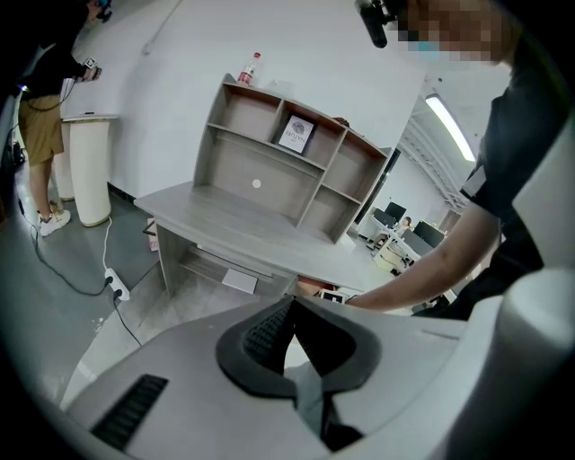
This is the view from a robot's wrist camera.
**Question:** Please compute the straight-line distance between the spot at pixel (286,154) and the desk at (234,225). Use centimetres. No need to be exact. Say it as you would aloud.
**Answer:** Forty-six centimetres.

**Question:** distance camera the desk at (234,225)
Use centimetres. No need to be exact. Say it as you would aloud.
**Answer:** Fifty-two centimetres.

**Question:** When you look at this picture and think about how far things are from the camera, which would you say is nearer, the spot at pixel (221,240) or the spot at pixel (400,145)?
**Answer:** The spot at pixel (221,240).

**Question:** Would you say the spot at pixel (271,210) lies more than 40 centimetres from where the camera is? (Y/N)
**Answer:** Y.

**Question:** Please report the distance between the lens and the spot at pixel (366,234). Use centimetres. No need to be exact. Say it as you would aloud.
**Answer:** Three hundred sixty-two centimetres.

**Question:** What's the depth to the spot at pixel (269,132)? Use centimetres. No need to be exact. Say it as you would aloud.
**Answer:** Fifty-three centimetres.

